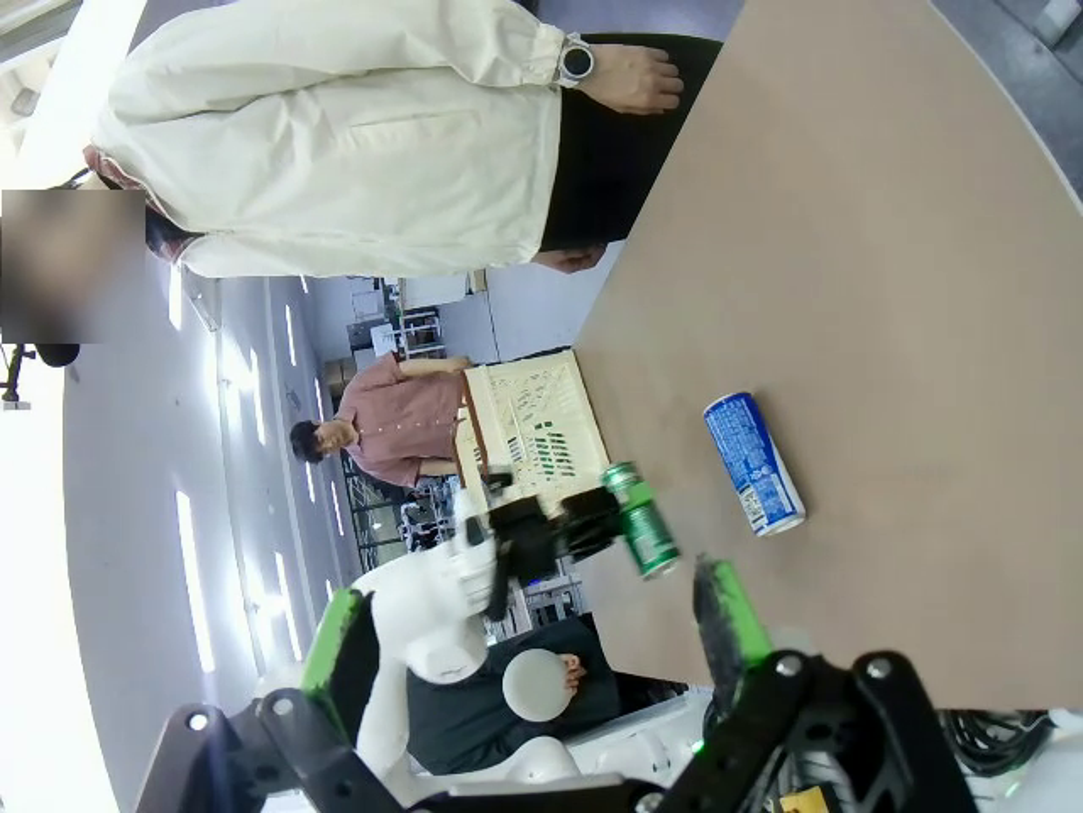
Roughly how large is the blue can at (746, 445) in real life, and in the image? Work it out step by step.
True span ≈ 14.0 cm
Edges: (724, 396), (784, 531)
Span in the image = √((784 - 724)² + (531 - 396)²) = 148 px
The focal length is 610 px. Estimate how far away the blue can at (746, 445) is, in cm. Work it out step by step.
Distance from the camera = focal length × true span / span in the image = 610 × 14.0 / 148 = 57.7 cm
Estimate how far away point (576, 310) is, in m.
3.011
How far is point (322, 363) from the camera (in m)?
4.932
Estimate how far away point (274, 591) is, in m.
4.122
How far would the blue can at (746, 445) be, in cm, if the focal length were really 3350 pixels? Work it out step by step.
Distance from the camera = focal length × true span / span in the image = 3350 × 14.0 / 148 = 316.9 cm
